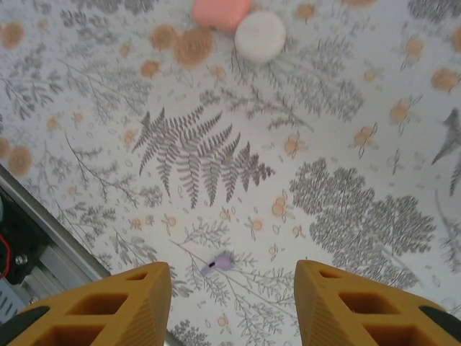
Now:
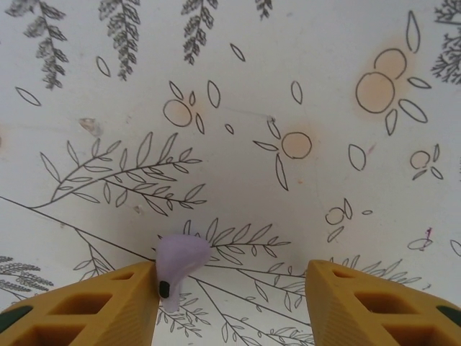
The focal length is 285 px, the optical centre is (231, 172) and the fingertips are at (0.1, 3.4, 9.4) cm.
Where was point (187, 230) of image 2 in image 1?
[224, 254]
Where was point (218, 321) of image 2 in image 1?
[233, 297]
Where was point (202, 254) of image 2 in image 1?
[229, 264]
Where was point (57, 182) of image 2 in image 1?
[187, 236]
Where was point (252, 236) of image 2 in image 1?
[245, 258]
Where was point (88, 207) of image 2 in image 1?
[194, 245]
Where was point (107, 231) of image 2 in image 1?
[199, 254]
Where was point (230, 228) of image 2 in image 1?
[238, 254]
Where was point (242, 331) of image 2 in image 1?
[242, 304]
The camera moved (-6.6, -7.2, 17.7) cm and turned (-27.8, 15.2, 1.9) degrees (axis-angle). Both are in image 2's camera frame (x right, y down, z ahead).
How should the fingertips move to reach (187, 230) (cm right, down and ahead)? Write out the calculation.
In image 1: (224, 254)
Lens distortion: small
With the camera's turn undone = (224, 254) rotated by (27.8, -15.2, -1.9) degrees = (146, 114)
Parallax in y = 114 - 230 = -116 px
Pixels from centre = 114 - 172 = -58 px
Depth = (focal length * move down - pixels from centre * move ahead) / parallax = (285 * (-7.2) - (-58) * 17.7) / (-116) = (-2052 - (-1026.6)) / (-116) = -1025.4 / (-116) = 8.8 cm
Right of the camera = (x - centre x) * depth / focal length = (187 - 231) * 8.8 / 285 = -1.4 cm
Down from the camera = (y - centre y) * depth / focal length = (230 - 172) * 8.8 / 285 = 1.8 cm
Offset = (right, down, depth) - fingertips = (-1.4, 1.8, 8.8) - (0.1, 3.4, 9.4) = (-1.5, -1.6, -0.6) cm
Would the fingertips close on that exact spot? maybe
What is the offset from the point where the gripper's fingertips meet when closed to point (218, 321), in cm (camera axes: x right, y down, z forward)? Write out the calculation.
In image 1: (233, 297)
Lens distortion: small
With the camera's turn undone = (233, 297) rotated by (27.8, -15.2, -1.9) degrees = (159, 153)
Parallax in y = 153 - 321 = -168 px
Pixels from centre = 153 - 172 = -19 px
Depth = (focal length * move down - pixels from centre * move ahead) / parallax = (285 * (-7.2) - (-19) * 17.7) / (-168) = (-2052 - (-336.3)) / (-168) = -1715.7 / (-168) = 10.2 cm
Right of the camera = (x - centre x) * depth / focal length = (218 - 231) * 10.2 / 285 = -0.5 cm
Down from the camera = (y - centre y) * depth / focal length = (321 - 172) * 10.2 / 285 = 5.3 cm
Offset = (right, down, depth) - fingertips = (-0.5, 5.3, 10.2) - (0.1, 3.4, 9.4) = (-0.6, 1.9, 0.8) cm
Would the fingertips close on that exact spot? no
